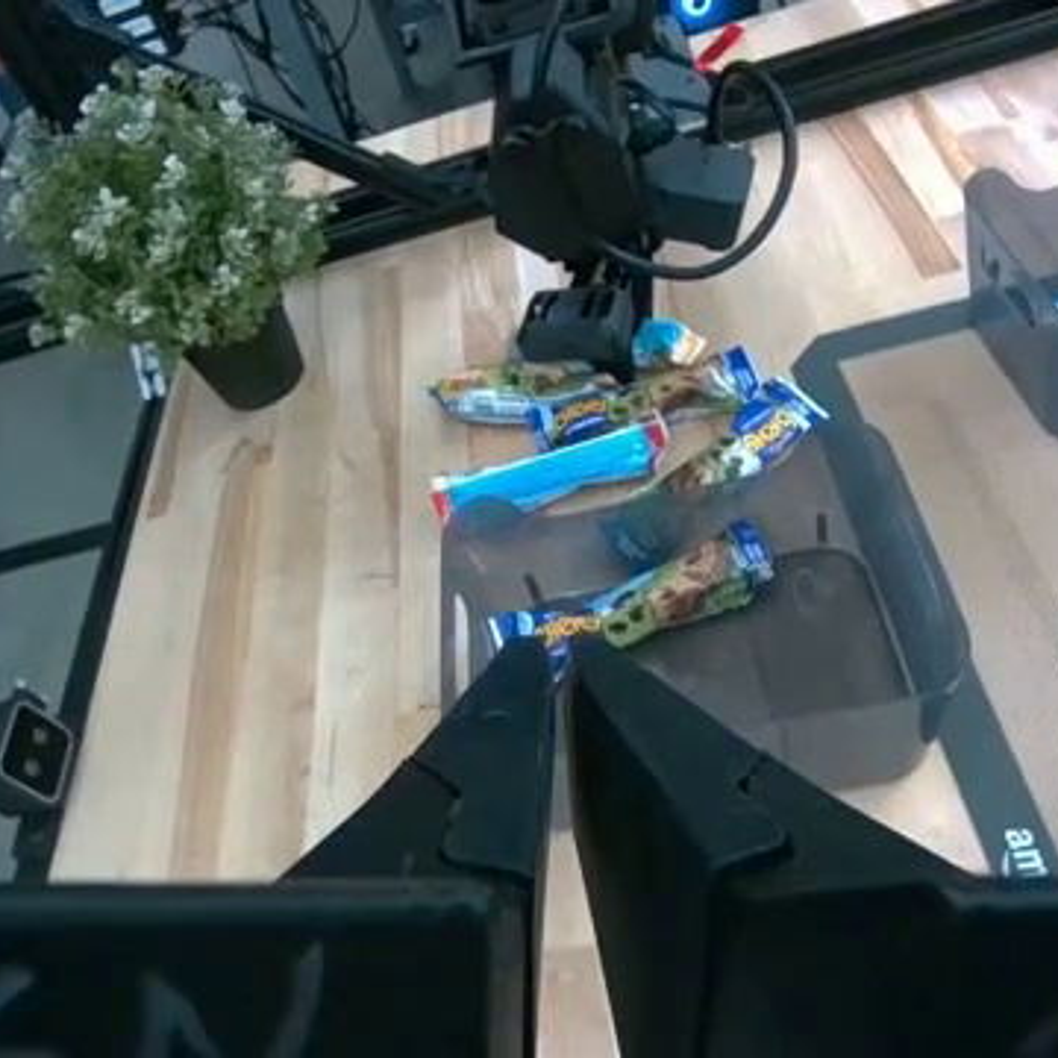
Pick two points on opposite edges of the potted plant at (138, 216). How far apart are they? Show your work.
Physical size ≈ 18.0 cm
Edge pixels: (6, 174), (303, 270)
Apparent size = √((303 - 6)² + (270 - 174)²) = 312 px
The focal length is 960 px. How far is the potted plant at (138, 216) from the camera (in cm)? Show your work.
Distance from the camera = focal length · physical size / apparent size = 960 · 18.0 / 312 = 55.4 cm
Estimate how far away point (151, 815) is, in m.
0.48
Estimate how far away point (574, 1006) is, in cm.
36.8
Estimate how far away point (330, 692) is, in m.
0.50
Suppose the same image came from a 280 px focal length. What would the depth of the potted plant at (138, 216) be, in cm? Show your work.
Distance from the camera = focal length · physical size / apparent size = 280 · 18.0 / 312 = 16.2 cm
